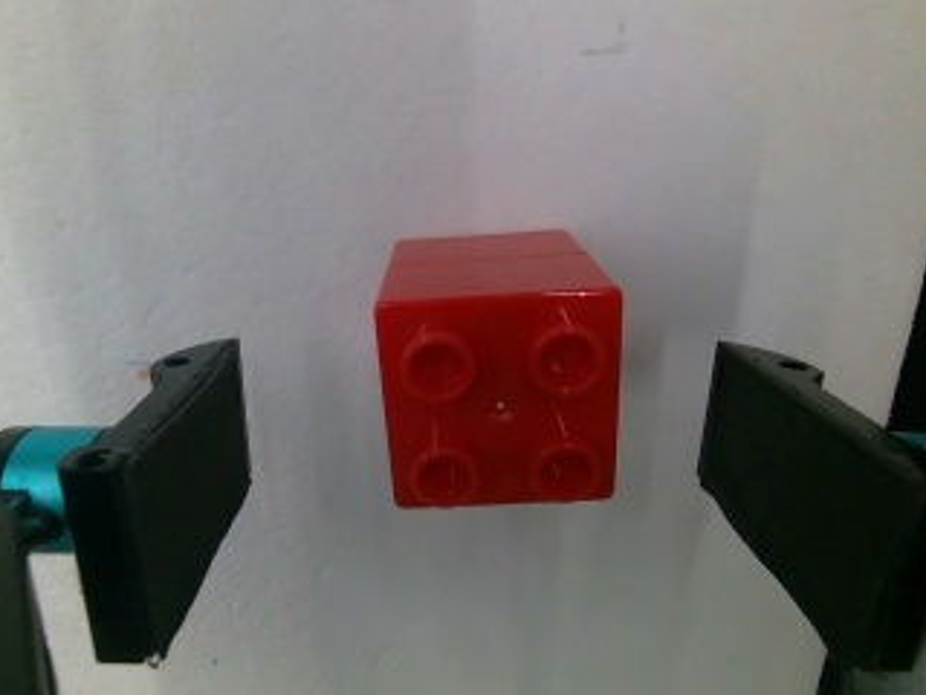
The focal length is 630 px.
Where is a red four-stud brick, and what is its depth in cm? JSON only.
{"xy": [499, 372], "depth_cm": 7.9}
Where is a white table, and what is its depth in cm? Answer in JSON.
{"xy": [18, 175], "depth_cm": 11.8}
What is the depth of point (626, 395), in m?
0.13
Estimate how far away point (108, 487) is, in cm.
6.4
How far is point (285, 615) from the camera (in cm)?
15.1
